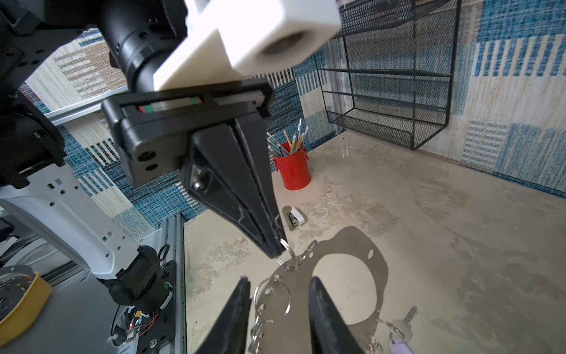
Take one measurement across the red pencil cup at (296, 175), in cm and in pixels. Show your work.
Real span ≈ 10.8 cm
Endpoints: (289, 155), (301, 188)
Apparent span = √((301 - 289)² + (188 - 155)²) = 35 px
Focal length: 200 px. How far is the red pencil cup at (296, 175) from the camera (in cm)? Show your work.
Depth = focal length · real span / apparent span = 200 · 10.8 / 35 = 61.7 cm
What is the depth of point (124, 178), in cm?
62.2
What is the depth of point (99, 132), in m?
0.557
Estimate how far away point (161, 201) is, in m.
0.694
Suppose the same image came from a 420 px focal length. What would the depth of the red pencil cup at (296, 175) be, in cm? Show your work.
Depth = focal length · real span / apparent span = 420 · 10.8 / 35 = 129.6 cm
